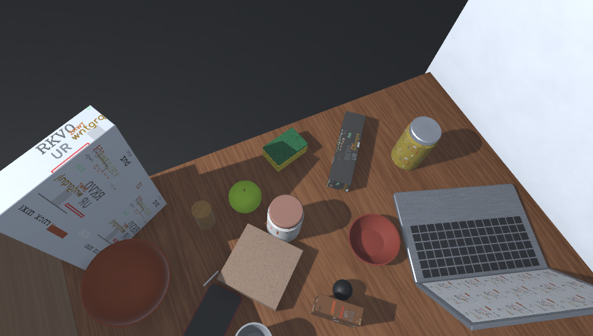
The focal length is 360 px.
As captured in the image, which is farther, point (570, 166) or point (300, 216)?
point (570, 166)

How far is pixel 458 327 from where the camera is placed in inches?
27.95

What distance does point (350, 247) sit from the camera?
730 millimetres

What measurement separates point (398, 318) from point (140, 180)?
55.6 cm

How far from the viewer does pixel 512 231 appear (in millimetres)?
798

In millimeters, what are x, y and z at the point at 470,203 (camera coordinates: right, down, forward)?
(398, 81, 822)

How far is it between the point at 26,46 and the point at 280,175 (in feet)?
5.79

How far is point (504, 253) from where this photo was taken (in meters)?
0.77

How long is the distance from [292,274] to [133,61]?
1.57 metres

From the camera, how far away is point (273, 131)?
876mm

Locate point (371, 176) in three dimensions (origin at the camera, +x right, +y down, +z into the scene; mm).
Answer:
(177, 21, 844)

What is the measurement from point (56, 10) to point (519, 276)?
2.38 meters

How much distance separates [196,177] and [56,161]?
35.0 centimetres

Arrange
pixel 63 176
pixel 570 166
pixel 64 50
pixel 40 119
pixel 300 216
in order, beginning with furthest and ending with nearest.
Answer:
pixel 64 50, pixel 40 119, pixel 570 166, pixel 300 216, pixel 63 176

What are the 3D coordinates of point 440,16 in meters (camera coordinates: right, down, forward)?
(0.878, -0.920, 2.180)

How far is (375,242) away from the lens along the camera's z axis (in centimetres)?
76.9

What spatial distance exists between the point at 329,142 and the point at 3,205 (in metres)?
0.63

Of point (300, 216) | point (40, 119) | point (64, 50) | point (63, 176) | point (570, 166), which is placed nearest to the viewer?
point (63, 176)

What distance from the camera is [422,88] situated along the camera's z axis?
980 mm

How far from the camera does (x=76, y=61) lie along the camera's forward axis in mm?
1793

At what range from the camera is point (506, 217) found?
813mm

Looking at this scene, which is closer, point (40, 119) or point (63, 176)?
point (63, 176)

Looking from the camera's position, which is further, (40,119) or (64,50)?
(64,50)
